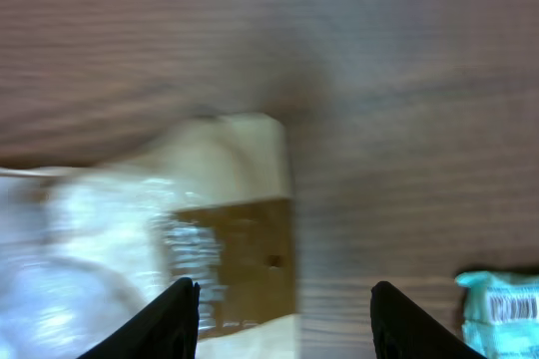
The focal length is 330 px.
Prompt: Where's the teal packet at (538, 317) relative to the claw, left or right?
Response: right

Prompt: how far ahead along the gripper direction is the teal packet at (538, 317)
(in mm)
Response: approximately 56mm

